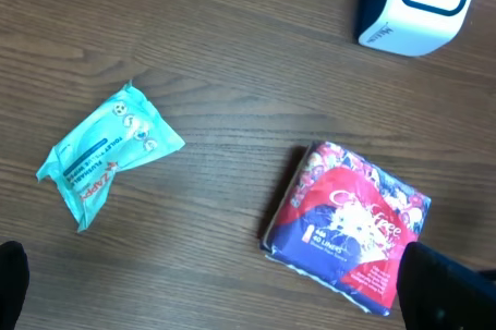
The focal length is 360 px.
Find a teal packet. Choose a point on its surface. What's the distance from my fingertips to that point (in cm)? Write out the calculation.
Where the fingertips would meet: pixel (202, 262), depth ≈ 9.5 cm
Teal packet: pixel (123, 136), depth ≈ 32.8 cm
Forward = object depth − fingertip depth = 32.8 − 9.5 = 23.3 cm
Right of the fingertips ≈ -7.5 cm
Down from the fingertips ≈ -3.4 cm
Total distance = √(forward² + right² + down²) = √(23.3² + (-7.5)² + (-3.4)²) = 24.7 cm
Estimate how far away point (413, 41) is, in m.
0.377
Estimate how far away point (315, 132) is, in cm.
39.0
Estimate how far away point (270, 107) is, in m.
0.383
